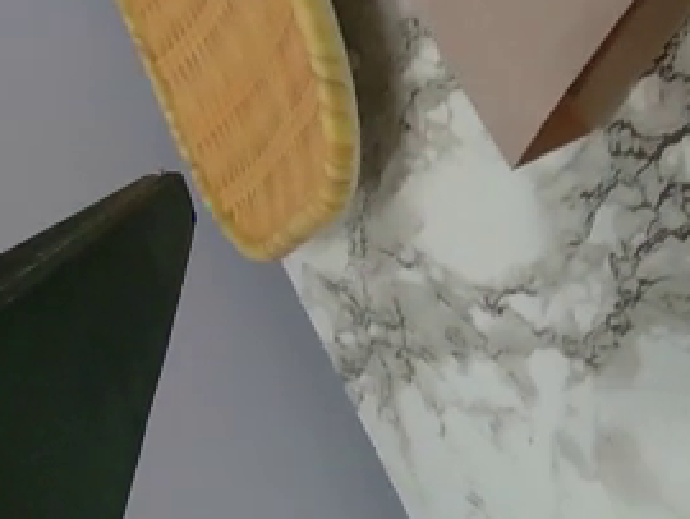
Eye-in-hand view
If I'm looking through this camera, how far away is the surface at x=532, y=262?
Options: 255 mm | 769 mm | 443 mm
255 mm
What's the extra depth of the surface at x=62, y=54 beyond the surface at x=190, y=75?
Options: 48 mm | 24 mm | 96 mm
96 mm
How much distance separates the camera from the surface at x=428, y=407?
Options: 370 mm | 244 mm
370 mm
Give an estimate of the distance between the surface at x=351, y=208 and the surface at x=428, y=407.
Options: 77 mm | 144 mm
77 mm
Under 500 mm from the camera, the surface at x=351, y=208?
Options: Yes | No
Yes
